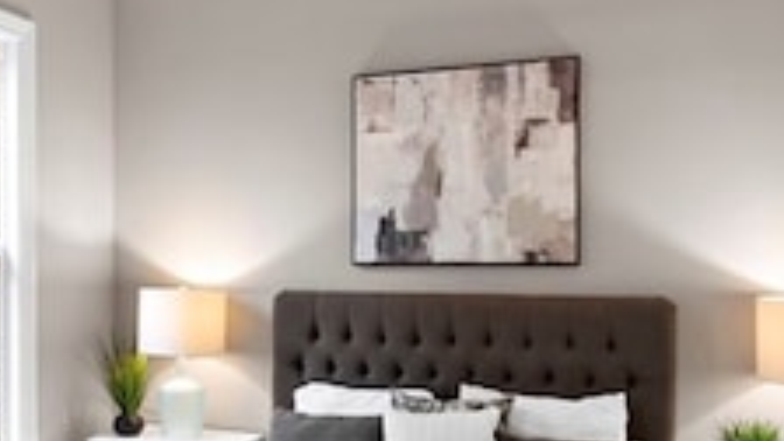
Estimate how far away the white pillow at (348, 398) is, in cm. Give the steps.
Edge pixels: (291, 398), (391, 400)
True span ≈ 37.1 cm
Span in the image = sqrt((391 - 291)^2 + (400 - 398)^2) = 100 px
Focal length ≈ 920 px
Distance from the camera = focal length * true span / span in the image = 920 * 37.1 / 100 = 341.3 cm
